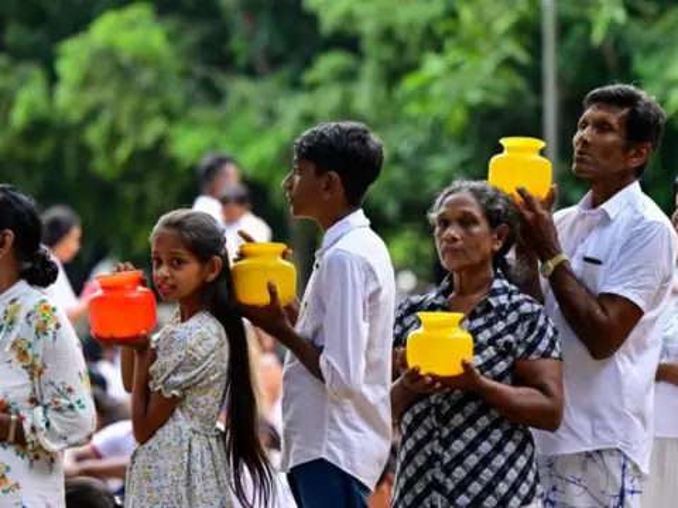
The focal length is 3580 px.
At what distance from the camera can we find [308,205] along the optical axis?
10610mm

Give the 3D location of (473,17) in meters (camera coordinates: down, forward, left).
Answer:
(-1.95, 29.50, -1.11)

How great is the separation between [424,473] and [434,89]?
19.2m

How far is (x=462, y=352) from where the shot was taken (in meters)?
9.77

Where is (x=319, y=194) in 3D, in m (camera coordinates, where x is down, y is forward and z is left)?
(-0.18, 10.58, 0.06)

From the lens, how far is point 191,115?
33942 millimetres

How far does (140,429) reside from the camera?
34.4ft

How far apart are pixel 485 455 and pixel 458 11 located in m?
20.4

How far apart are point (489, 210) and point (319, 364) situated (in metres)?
0.68

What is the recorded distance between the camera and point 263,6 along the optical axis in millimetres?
34752

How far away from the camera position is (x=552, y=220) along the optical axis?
34.9 ft

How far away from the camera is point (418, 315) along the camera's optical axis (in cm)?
996

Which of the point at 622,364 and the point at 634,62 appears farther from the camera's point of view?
the point at 634,62

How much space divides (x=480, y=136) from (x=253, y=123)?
13.0ft

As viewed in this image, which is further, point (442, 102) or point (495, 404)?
point (442, 102)

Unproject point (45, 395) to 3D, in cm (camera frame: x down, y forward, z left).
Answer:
(42, 1067, 87)

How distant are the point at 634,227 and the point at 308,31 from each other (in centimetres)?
2490

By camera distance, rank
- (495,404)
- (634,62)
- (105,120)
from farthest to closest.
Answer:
1. (105,120)
2. (634,62)
3. (495,404)

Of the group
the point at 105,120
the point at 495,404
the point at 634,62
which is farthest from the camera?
the point at 105,120

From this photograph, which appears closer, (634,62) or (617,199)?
(617,199)

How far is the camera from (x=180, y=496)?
10.3 m

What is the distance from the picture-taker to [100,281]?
10.6 metres

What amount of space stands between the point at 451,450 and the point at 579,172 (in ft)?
4.10
